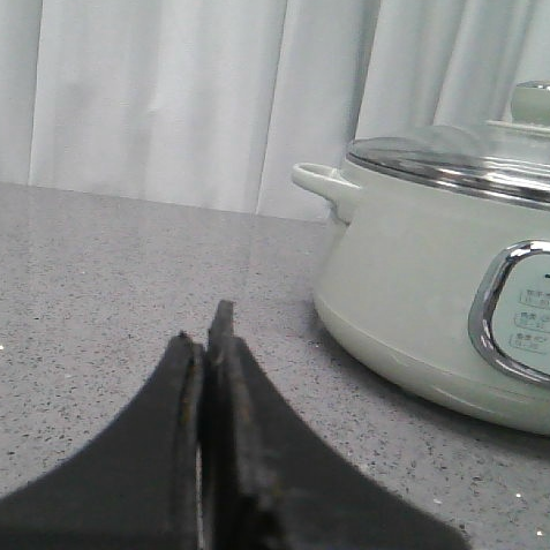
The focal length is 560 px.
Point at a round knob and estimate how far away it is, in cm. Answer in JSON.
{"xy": [547, 102], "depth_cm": 35.3}
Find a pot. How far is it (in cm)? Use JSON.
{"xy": [453, 285], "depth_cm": 29.9}
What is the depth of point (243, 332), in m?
0.408
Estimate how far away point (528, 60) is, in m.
0.735
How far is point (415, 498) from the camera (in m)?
0.257
